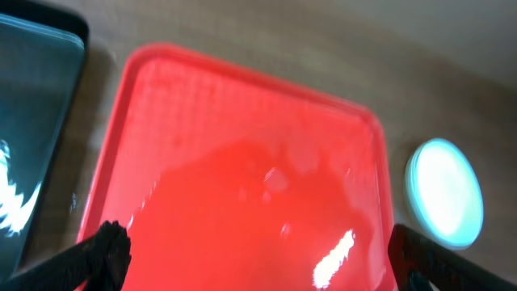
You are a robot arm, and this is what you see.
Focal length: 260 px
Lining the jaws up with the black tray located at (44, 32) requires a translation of two hundred thirty-three millimetres to the left and fifty-nine millimetres up.
